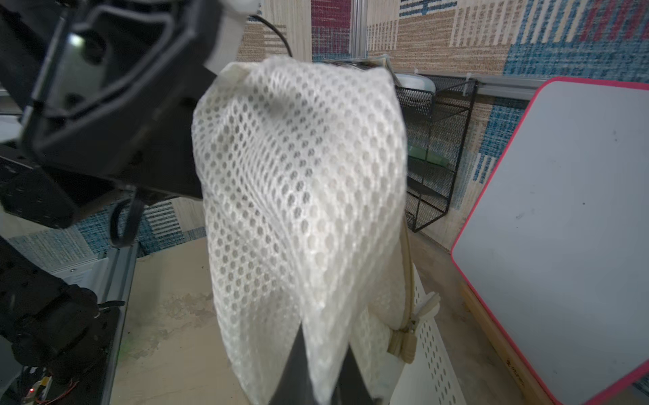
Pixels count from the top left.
What's the difference between how far pixel (x=579, y=113) is and how far pixel (x=212, y=214) is from the camera in metres? Roughly is fine. 0.21 metres.
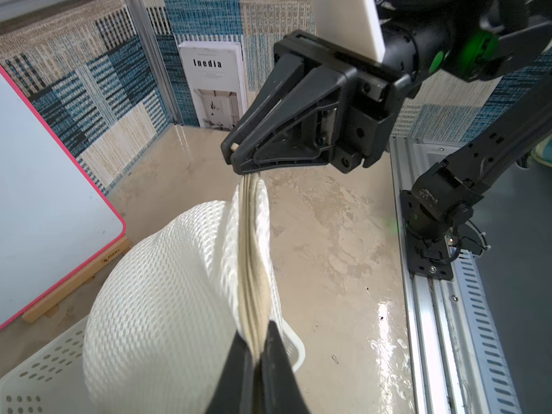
What's the difference between how far pixel (x=506, y=228) is and how far pixel (x=470, y=297) is from the camera in metres? Roughly is fine. 0.08 metres.
